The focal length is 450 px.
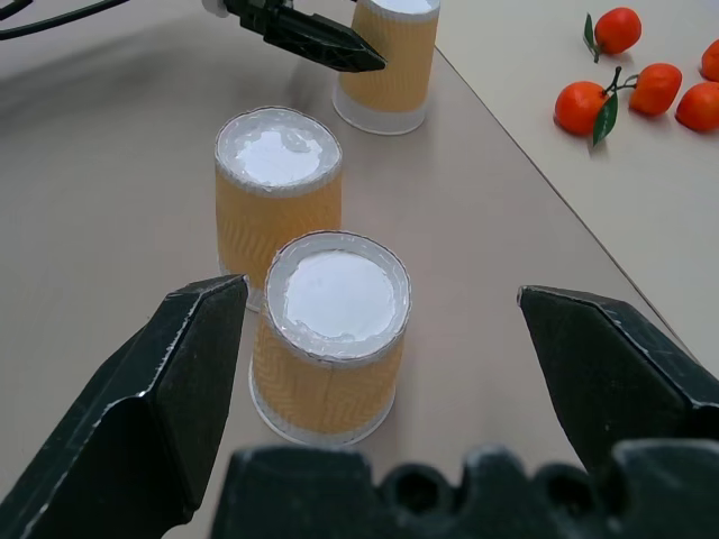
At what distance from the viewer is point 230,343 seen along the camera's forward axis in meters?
0.091

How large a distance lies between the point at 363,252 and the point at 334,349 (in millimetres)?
43

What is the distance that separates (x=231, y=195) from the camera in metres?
0.194

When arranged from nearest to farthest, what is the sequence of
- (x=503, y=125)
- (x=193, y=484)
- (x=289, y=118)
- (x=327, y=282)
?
(x=193, y=484), (x=327, y=282), (x=289, y=118), (x=503, y=125)

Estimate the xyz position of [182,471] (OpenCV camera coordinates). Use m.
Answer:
(-0.025, 0.029, 0.064)

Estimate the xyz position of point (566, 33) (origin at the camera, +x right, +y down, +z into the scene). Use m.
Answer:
(0.249, -0.274, 0.506)

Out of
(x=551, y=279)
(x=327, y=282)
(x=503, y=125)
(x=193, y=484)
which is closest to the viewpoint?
(x=193, y=484)

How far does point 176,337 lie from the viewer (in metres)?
0.066

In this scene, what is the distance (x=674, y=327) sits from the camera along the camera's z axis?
285 mm

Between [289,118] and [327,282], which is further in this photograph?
[289,118]

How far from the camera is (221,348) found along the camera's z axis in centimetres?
8.3

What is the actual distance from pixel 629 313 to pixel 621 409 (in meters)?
0.016

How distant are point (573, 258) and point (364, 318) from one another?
217 millimetres

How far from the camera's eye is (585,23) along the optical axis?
48.2 centimetres

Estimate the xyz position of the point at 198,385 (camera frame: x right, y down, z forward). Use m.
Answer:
(-0.024, 0.019, 0.070)

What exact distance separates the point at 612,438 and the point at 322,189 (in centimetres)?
15.3

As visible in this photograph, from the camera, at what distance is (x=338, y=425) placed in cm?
18.8

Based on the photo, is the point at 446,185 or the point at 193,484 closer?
the point at 193,484

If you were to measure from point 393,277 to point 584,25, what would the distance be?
484 mm

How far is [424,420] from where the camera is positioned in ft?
0.735

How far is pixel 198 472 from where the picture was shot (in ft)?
0.226

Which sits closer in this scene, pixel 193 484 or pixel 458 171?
pixel 193 484

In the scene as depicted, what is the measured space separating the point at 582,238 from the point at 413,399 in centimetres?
19.0
